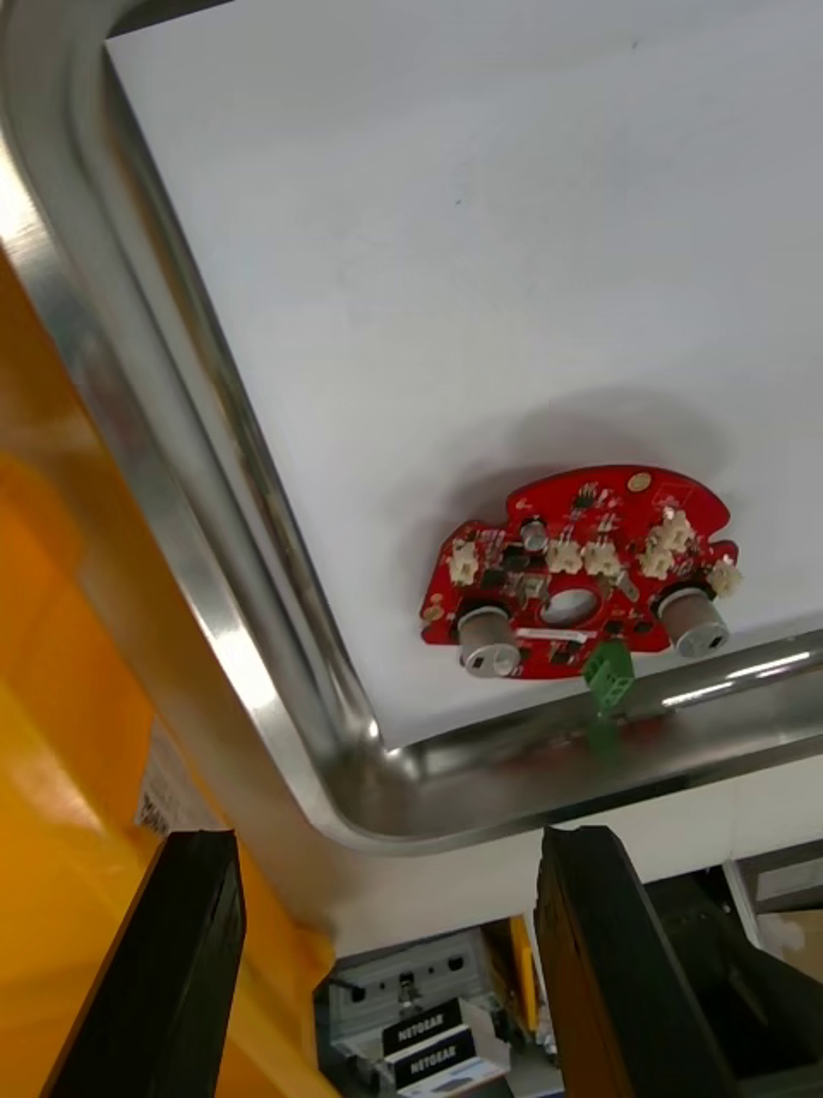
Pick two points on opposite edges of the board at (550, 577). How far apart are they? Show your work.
Real span ≈ 9.2 cm
Endpoints: (423, 599), (736, 547)
Apparent span = √((736 − 423)² + (599 − 547)²) = 317 px
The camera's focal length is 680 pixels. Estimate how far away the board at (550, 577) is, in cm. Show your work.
Depth = focal length × real span ÷ apparent span = 680 × 9.2 ÷ 317 = 19.7 cm
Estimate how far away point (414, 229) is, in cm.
14.9
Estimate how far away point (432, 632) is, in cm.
20.6
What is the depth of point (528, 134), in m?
0.142
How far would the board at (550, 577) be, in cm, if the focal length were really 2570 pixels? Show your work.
Depth = focal length × real span ÷ apparent span = 2570 × 9.2 ÷ 317 = 74.6 cm
